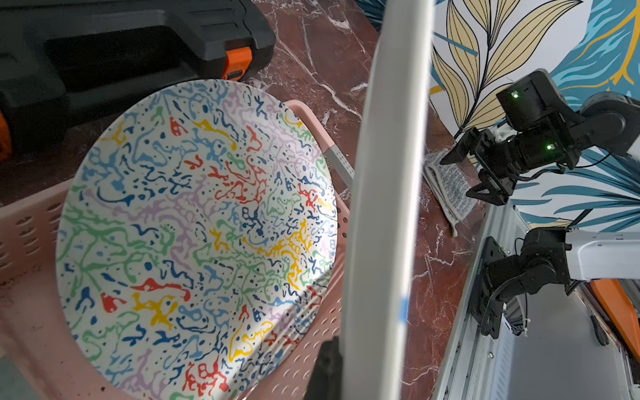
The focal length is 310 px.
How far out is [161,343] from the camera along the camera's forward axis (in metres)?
0.246

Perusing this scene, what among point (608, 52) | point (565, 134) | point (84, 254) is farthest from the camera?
point (608, 52)

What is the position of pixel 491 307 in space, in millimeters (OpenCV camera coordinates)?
(296, 172, 526)

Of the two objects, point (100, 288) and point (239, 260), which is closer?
point (100, 288)

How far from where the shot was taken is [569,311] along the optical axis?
728 millimetres

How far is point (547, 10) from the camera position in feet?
1.850

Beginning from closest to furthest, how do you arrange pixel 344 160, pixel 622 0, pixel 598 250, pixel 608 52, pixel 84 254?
pixel 84 254, pixel 344 160, pixel 598 250, pixel 622 0, pixel 608 52

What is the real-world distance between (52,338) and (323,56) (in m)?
0.508

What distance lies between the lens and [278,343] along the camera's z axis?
1.060 ft

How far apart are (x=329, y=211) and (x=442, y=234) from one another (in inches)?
11.39

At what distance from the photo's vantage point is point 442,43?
707 mm

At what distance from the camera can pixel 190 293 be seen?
26.3cm

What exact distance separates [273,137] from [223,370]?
0.663 ft

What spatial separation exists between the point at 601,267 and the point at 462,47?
50.8cm

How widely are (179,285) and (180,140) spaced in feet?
0.348

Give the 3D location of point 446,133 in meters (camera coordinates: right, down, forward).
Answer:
(0.312, -0.154, 0.734)

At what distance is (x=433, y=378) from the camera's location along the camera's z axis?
425 mm

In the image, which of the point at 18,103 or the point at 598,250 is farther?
the point at 598,250

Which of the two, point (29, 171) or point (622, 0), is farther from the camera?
point (622, 0)

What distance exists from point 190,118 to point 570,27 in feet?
2.365

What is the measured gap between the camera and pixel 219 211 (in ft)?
0.919

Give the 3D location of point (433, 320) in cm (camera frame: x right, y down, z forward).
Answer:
(17.2, 16.7, 46.7)

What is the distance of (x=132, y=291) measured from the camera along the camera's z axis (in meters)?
0.233
